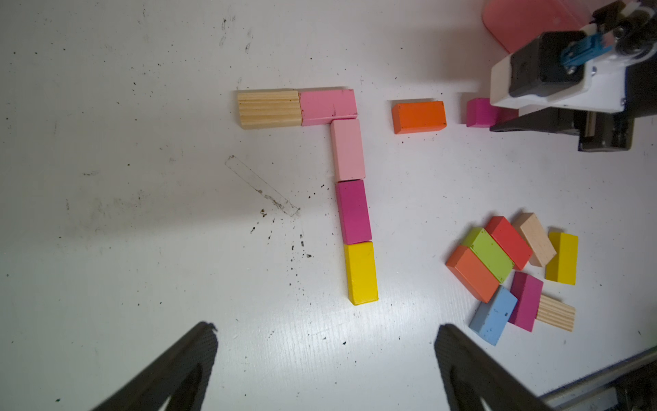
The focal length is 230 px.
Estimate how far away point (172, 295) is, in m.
0.211
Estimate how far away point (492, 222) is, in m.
0.280
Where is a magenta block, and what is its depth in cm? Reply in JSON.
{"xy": [528, 286], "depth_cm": 27.7}
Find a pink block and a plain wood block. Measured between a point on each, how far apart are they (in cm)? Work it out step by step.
Pink block: pixel (327, 106), depth ≈ 23.9 cm
Plain wood block: pixel (268, 109), depth ≈ 22.6 cm
Offset in the image plane ≈ 5.9 cm
Depth offset = 23.9 - 22.6 = 1.3 cm
Straight-line distance = √(offset in the image plane² + depth offset²) = √(5.9² + 1.3²) = 6.0 cm
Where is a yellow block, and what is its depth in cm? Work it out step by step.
Position in the image: (359, 253)
Edges: (347, 275), (375, 272)
Span in the image = √((375 - 347)² + (275 - 272)²) = 28 px
Physical span ≈ 3.0 cm
Depth = focal length · physical span / span in the image = 230 · 3.0 / 28 = 24.6 cm
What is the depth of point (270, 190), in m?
0.236
